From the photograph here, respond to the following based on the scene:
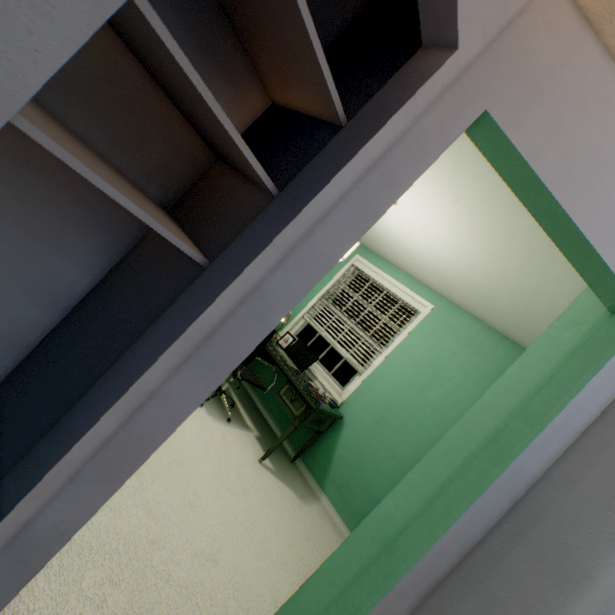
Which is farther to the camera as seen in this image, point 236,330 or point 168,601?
point 168,601

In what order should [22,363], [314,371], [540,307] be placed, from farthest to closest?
[314,371] > [540,307] > [22,363]

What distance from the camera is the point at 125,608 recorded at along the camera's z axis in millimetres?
1187

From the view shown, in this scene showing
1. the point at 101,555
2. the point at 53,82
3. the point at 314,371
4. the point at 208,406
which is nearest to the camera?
the point at 53,82

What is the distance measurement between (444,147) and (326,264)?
0.49 m

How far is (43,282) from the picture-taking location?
108cm

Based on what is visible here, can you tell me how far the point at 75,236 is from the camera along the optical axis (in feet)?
3.48

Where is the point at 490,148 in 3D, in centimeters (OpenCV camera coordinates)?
(59, -51, 99)

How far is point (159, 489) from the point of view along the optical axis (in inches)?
68.9

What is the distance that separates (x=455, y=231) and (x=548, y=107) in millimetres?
1412

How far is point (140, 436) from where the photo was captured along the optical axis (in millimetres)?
881

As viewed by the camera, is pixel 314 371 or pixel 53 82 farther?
pixel 314 371

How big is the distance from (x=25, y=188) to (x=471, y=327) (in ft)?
11.5

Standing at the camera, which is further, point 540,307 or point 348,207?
point 540,307

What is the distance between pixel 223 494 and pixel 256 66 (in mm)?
2408

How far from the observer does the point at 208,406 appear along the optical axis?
2926mm

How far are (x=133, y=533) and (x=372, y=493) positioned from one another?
2.26 m

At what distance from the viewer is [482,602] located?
0.93 metres

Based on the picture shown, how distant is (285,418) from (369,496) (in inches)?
48.0

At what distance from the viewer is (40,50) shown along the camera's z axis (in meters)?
0.40

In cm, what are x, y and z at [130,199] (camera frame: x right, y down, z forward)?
(-43, -26, 74)

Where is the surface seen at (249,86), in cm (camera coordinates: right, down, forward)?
(-21, -80, 112)

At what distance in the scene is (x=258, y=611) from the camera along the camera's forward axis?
1.61 metres
